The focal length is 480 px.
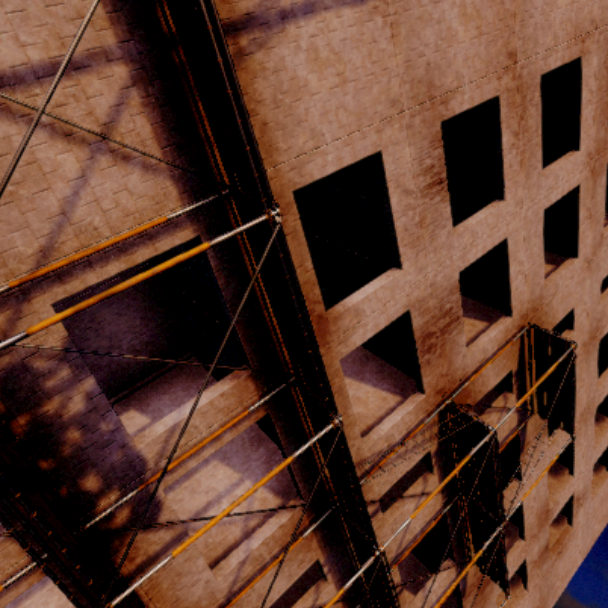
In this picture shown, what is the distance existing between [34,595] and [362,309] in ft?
31.3

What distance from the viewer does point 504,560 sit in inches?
616

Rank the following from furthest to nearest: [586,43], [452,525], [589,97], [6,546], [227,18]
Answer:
1. [452,525]
2. [589,97]
3. [586,43]
4. [6,546]
5. [227,18]

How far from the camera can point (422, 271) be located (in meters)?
11.3

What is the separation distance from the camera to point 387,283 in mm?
10760

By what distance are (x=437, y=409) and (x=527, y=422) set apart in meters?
6.32

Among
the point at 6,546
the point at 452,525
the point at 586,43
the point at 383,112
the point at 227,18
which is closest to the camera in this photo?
the point at 227,18

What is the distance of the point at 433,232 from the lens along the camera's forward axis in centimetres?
1103

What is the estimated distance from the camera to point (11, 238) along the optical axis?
657 centimetres

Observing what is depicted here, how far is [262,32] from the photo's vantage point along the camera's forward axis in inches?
283

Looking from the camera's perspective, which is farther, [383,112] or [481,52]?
[481,52]

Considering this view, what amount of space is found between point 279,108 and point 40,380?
5324mm

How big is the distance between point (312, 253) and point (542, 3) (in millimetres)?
9437

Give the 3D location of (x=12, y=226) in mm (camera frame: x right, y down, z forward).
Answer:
(-3589, -1032, 6517)

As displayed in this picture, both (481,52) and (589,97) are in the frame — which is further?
(589,97)

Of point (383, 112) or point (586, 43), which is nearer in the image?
point (383, 112)

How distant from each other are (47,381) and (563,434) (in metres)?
19.7

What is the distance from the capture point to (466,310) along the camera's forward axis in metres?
16.0

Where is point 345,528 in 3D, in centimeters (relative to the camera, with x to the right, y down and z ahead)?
(116, 550, 1295)

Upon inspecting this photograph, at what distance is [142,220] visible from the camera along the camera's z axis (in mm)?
7340

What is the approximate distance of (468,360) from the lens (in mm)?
13779

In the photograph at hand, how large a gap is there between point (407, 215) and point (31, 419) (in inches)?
296

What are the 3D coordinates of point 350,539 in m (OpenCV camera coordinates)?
(1.30, 5.88, 13.23)
